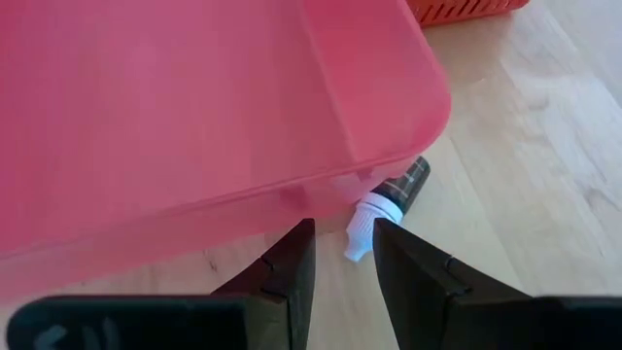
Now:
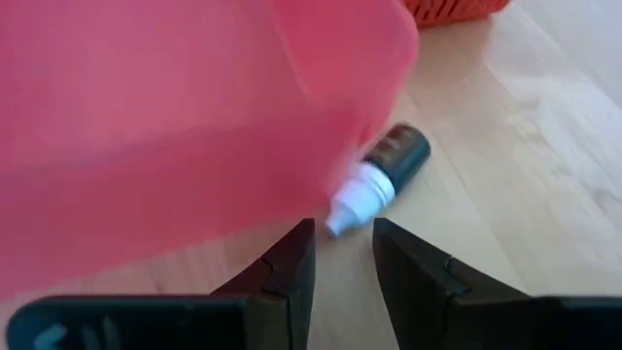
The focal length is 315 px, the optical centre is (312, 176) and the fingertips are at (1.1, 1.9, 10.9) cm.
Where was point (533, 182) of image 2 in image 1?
[533, 181]
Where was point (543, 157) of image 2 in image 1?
[545, 157]
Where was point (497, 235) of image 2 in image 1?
[496, 230]
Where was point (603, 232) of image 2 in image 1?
[589, 227]
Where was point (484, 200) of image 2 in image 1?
[488, 197]
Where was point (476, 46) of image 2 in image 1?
[494, 43]
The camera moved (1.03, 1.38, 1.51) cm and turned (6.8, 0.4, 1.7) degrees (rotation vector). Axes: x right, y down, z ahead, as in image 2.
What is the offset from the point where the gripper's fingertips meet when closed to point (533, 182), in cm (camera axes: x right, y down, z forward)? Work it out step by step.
Match in image 1: (533, 181)
Lens distortion: small
Corrected for the turn = (533, 181) rotated by (-6.8, -0.4, -1.7) degrees = (532, 212)
Disparity in y = 212 - 182 = 30 px
Pixels from centre = 212 - 176 = 36 px
Depth = (focal length × move down - pixels from centre × move ahead) / disparity = (315 × 1.38 - 36 × 1.51) / 30 = (434.7 - 54.36) / 30 = 380.34 / 30 = 12.7 cm
Right of the camera = (x - centre x) × depth / focal length = (533 - 312) × 12.7 / 315 = 8.9 cm
Down from the camera = (y - centre y) × depth / focal length = (182 - 176) × 12.7 / 315 = 0.2 cm
Offset = (right, down, depth) - fingertips = (8.9, 0.2, 12.7) - (1.1, 1.9, 10.9) = (7.8, -1.7, 1.8) cm
Is that point where the fingertips would close? no
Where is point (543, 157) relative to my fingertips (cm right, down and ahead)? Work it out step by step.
Match in image 1: (545, 157)
Lens distortion: small
Corrected for the turn = (545, 157) rotated by (-6.8, -0.4, -1.7) degrees = (541, 188)
Disparity in y = 188 - 157 = 31 px
Pixels from centre = 188 - 176 = 12 px
Depth = (focal length × move down - pixels from centre × move ahead) / disparity = (315 × 1.38 - 12 × 1.51) / 31 = (434.7 - 18.12) / 31 = 416.58 / 31 = 13.4 cm
Right of the camera = (x - centre x) × depth / focal length = (543 - 312) × 13.4 / 315 = 9.8 cm
Down from the camera = (y - centre y) × depth / focal length = (157 - 176) × 13.4 / 315 = -0.8 cm
Offset = (right, down, depth) - fingertips = (9.8, -0.8, 13.4) - (1.1, 1.9, 10.9) = (8.7, -2.7, 2.5) cm
Is that point where the fingertips would close? no
